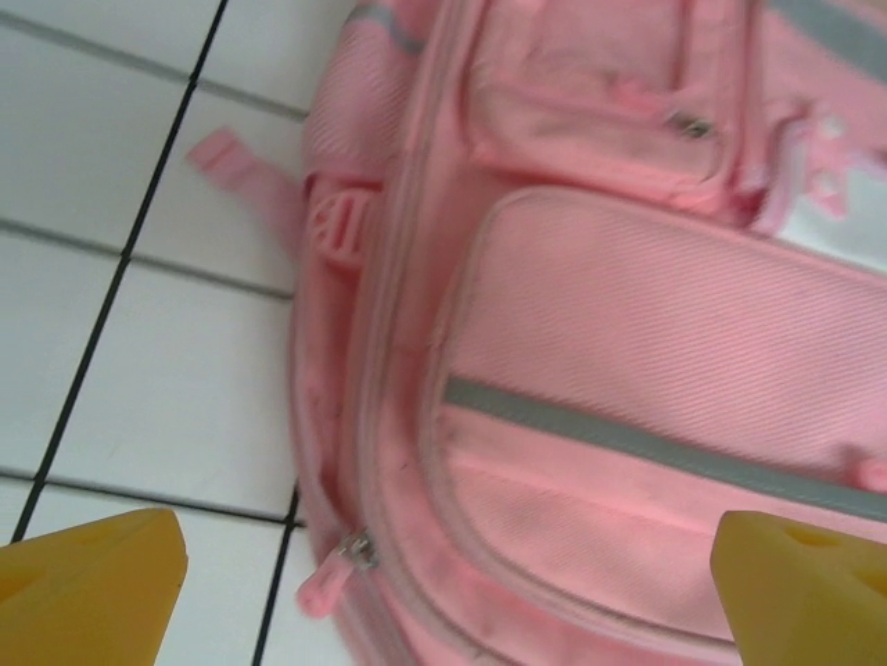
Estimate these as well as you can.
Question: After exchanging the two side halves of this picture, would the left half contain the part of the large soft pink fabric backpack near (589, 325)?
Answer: yes

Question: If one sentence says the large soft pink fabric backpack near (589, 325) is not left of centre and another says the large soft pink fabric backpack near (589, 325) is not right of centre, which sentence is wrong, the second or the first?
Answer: the second

